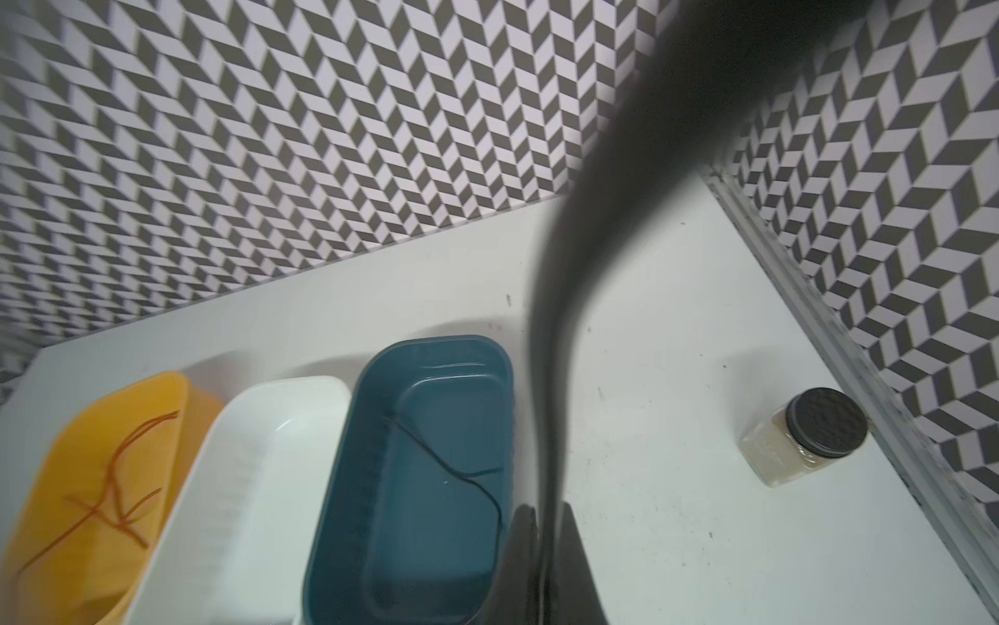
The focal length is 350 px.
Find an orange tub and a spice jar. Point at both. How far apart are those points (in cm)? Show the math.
Orange tub: at (119, 459), depth ≈ 44.2 cm
Spice jar: at (817, 428), depth ≈ 23.2 cm
Gap in the image plane ≈ 71.9 cm
Depth gap = 44.2 - 23.2 = 21.0 cm
Straight-line distance = √(gap in the image plane² + depth gap²) = √(71.9² + 21.0²) = 74.9 cm
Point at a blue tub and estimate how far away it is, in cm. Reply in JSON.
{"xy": [400, 561], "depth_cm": 33.0}
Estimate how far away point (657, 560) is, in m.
0.286
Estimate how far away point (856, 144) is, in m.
0.325
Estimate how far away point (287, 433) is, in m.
0.424
